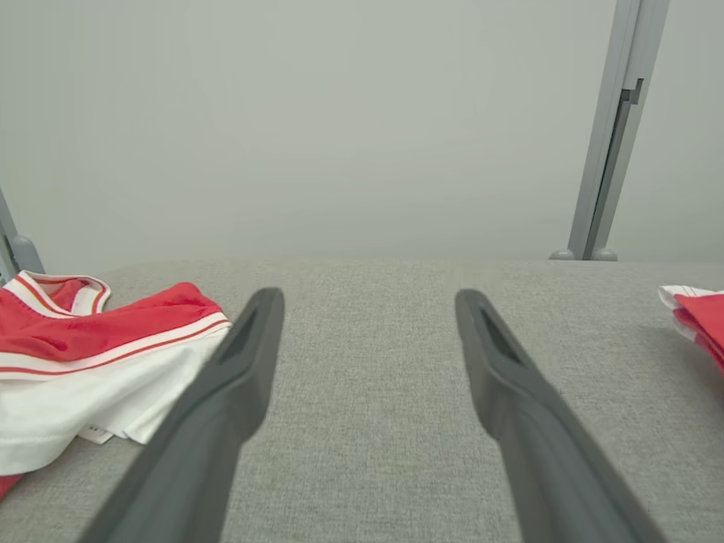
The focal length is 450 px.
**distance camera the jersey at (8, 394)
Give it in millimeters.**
Maybe 231 millimeters.

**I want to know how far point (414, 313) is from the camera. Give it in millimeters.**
That's 343 millimeters.

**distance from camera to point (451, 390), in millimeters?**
265 millimeters from the camera.

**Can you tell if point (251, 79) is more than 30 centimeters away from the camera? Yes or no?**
yes

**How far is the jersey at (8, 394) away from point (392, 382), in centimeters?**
Roughly 20.3 centimeters.

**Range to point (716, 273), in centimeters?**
Approximately 39.3 centimeters.

